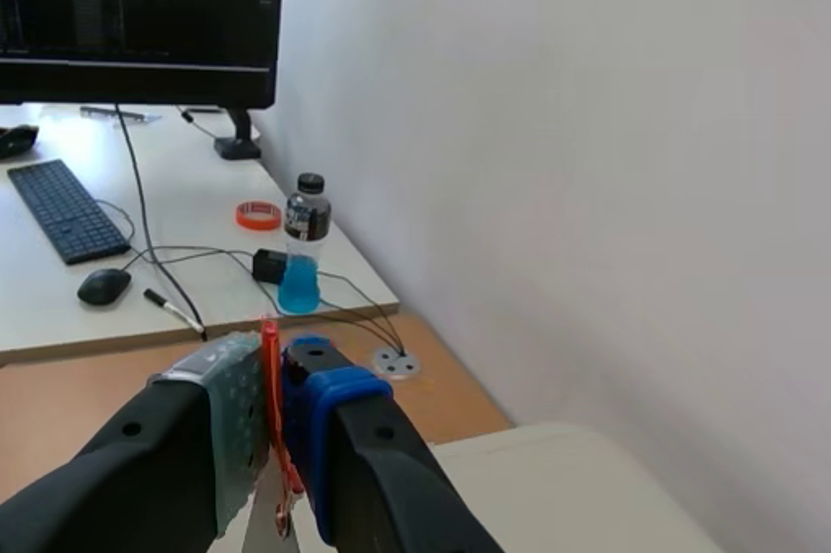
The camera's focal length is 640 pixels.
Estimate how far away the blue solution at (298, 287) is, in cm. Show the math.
Actual size ≈ 9.6 cm
Opposite edges: (298, 255), (298, 314)
Size in pixels = 314 − 255 = 59 px
Distance from the camera = focal length × actual size ÷ size in pixels = 640 × 9.6 ÷ 59 = 104.1 cm
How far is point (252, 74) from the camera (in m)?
1.292
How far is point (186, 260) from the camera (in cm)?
113.8
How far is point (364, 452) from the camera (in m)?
0.085
